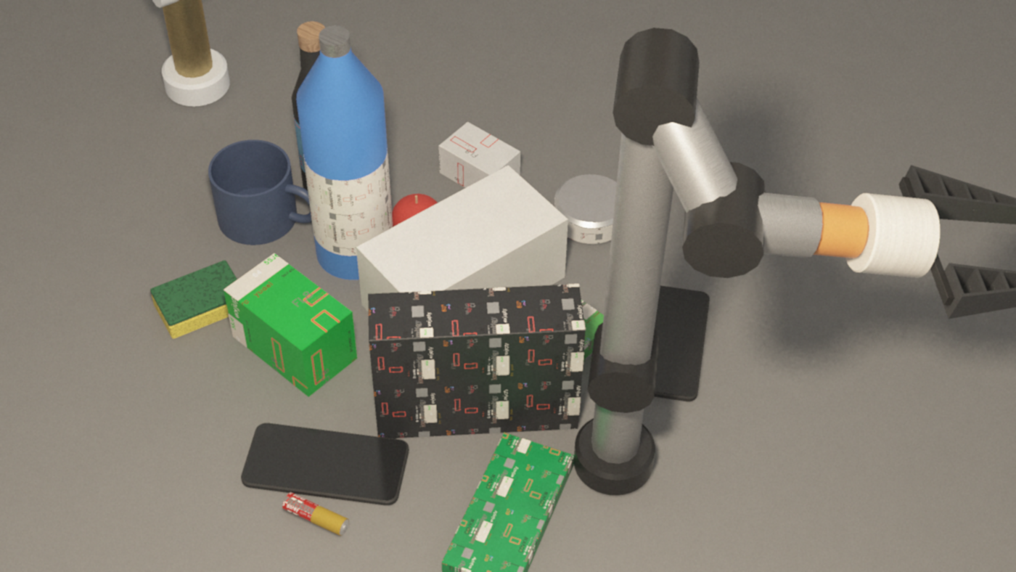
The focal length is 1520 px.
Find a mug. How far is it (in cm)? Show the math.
Position in the image: (254, 177)
Opposite edges: (249, 139), (269, 242)
Size in the image = sqrt((269 - 249)**2 + (242 - 139)**2) = 105 px
True size ~ 12.0 cm
Depth = focal length * true size / size in the image = 1520 * 12.0 / 105 = 173.7 cm
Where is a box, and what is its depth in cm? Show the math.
Position in the image: (291, 324)
Opposite edges: (237, 280), (346, 367)
Size in the image = sqrt((346 - 237)**2 + (367 - 280)**2) = 139 px
True size ~ 14.5 cm
Depth = focal length * true size / size in the image = 1520 * 14.5 / 139 = 158.6 cm
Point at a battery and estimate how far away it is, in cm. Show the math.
Position in the image: (316, 514)
Opposite edges: (284, 499), (346, 528)
Size in the image = sqrt((346 - 284)**2 + (528 - 499)**2) = 68 px
True size ~ 6.9 cm
Depth = focal length * true size / size in the image = 1520 * 6.9 / 68 = 154.2 cm
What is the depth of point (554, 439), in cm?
154.5
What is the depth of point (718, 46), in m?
1.95
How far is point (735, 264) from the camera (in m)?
1.15
